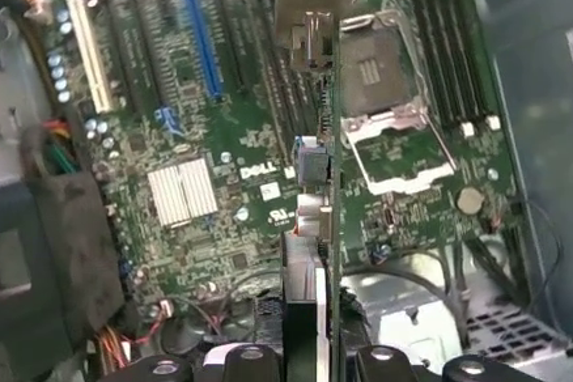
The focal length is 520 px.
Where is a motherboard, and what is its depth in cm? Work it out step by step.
Position in the image: (169, 62)
Edge pixels: (80, 114), (478, 28)
Size in the image = √((478 − 80)² + (114 − 28)²) = 407 px
True size ≈ 30.6 cm
Distance = focal length × true size / size in the image = 520 × 30.6 / 407 = 39.1 cm
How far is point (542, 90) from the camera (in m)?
0.33
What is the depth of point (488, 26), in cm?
38.4
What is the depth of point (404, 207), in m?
0.39
